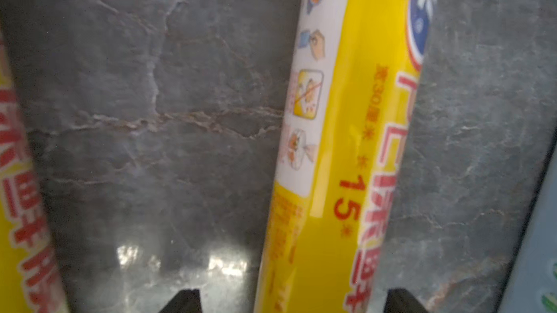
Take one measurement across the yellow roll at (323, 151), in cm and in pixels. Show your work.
True span ≈ 3.6 cm
Endpoints: (279, 144), (400, 163)
Span in the image = sqrt((400 - 279)^2 + (163 - 144)^2) = 122 px
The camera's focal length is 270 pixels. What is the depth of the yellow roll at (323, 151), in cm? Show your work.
Depth = focal length * true span / span in the image = 270 * 3.6 / 122 = 8.0 cm
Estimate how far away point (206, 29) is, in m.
0.095
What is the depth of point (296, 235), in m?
0.079
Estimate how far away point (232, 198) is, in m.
0.108
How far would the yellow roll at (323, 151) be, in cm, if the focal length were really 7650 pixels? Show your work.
Depth = focal length * true span / span in the image = 7650 * 3.6 / 122 = 225.7 cm
